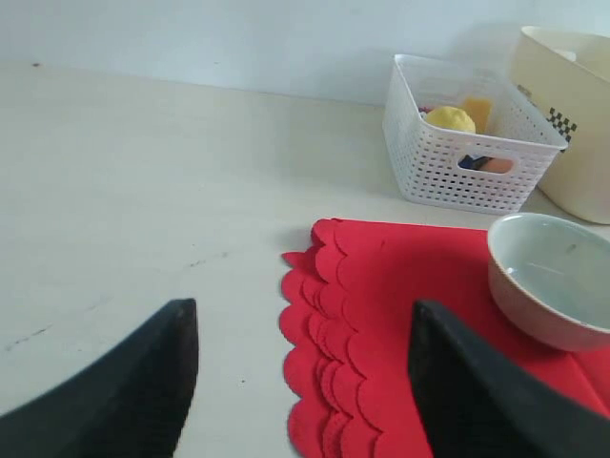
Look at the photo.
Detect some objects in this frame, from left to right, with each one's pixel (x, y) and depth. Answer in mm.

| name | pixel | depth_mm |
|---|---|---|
| red scalloped placemat | [351, 296] | 362 |
| white plastic basket | [424, 157] | 458 |
| yellow toy | [455, 118] | 447 |
| orange sponge | [478, 110] | 567 |
| white bowl | [549, 276] | 401 |
| beige container | [566, 75] | 499 |

